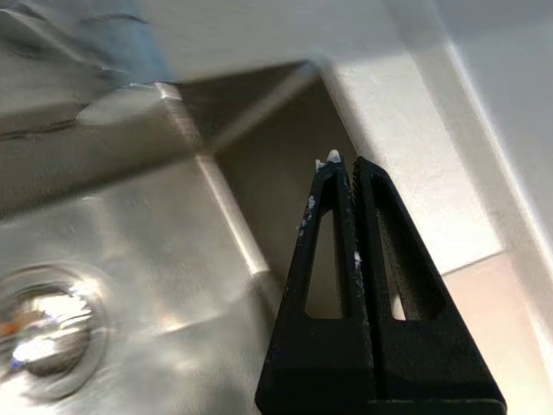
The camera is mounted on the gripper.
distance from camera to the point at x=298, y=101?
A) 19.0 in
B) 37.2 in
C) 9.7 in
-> A) 19.0 in
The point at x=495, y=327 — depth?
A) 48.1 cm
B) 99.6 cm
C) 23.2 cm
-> A) 48.1 cm
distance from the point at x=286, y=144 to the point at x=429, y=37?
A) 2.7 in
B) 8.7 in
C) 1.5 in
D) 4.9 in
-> B) 8.7 in
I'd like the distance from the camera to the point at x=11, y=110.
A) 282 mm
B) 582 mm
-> A) 282 mm
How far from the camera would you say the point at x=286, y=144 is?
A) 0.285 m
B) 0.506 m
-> B) 0.506 m
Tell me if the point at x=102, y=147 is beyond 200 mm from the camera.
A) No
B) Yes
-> B) Yes
